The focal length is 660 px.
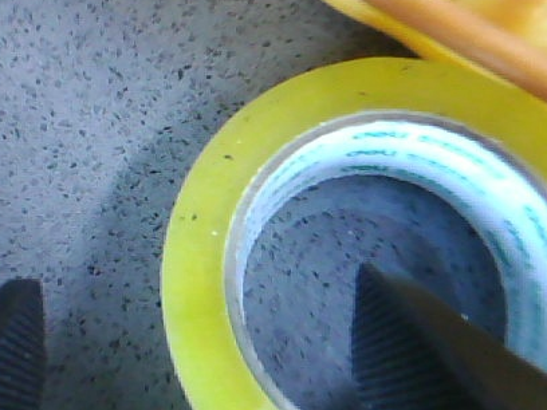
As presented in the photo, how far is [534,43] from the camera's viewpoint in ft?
0.61

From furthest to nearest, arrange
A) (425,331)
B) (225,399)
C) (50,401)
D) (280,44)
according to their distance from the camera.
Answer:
(280,44) > (50,401) > (225,399) > (425,331)

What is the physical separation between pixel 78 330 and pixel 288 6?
13.2cm

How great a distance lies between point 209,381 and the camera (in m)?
0.16

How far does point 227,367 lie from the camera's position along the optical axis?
0.16m

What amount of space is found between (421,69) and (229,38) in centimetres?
7.9

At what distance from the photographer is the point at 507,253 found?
0.19 meters

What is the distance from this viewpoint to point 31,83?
227 mm

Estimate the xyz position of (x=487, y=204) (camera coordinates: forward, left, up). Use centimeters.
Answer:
(18.9, -5.9, 0.1)

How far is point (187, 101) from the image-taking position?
225 millimetres

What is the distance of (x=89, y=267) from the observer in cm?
21.1

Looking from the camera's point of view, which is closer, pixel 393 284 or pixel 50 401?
pixel 393 284

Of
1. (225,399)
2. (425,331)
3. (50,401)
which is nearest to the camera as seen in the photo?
(425,331)

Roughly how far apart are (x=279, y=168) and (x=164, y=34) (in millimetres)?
88

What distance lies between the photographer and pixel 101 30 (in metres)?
0.23

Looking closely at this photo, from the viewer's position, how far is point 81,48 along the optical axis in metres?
0.23

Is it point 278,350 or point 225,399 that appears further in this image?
point 278,350

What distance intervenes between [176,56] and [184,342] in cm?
11.1

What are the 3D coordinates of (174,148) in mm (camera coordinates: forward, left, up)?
(221, 33, 19)

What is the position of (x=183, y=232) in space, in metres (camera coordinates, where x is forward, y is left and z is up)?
(0.167, 0.023, -0.007)

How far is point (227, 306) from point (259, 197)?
3.1 centimetres

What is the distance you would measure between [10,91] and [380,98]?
13.3 cm

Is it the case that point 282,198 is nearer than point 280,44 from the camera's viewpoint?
Yes
